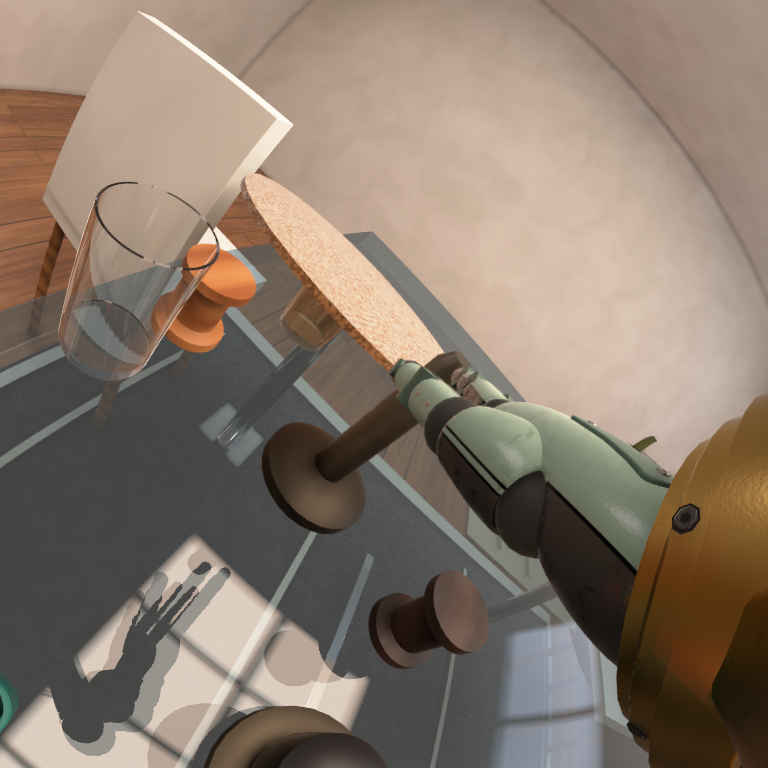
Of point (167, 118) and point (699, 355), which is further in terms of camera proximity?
point (699, 355)

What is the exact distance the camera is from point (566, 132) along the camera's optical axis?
2.387 m

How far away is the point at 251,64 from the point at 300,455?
3.973 m

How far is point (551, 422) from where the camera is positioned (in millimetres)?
87

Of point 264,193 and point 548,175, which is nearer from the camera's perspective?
point 264,193

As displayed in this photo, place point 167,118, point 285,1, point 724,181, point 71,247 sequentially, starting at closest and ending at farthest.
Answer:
1. point 167,118
2. point 71,247
3. point 724,181
4. point 285,1

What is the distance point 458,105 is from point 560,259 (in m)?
1.455

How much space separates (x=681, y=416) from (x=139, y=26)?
4.221 metres

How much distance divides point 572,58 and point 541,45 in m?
0.262

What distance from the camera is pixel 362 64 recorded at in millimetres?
2509

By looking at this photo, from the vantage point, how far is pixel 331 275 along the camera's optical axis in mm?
388

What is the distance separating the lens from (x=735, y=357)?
8.610 feet

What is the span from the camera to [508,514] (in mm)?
73

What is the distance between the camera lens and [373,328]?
1.240 feet

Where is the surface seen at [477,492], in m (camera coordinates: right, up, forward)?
(0.020, -0.023, 0.082)

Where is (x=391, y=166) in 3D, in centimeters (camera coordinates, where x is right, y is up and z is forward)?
(6.0, 172.5, 282.7)

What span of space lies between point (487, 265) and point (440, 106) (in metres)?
1.346

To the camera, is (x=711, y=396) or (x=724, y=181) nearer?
(x=724, y=181)

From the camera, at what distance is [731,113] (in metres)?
1.315

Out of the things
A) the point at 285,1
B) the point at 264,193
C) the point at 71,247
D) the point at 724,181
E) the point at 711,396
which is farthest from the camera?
the point at 711,396

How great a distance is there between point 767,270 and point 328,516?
3.811m

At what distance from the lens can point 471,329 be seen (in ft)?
10.499

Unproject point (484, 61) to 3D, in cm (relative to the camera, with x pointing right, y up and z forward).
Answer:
(78.0, 250.4, 230.0)
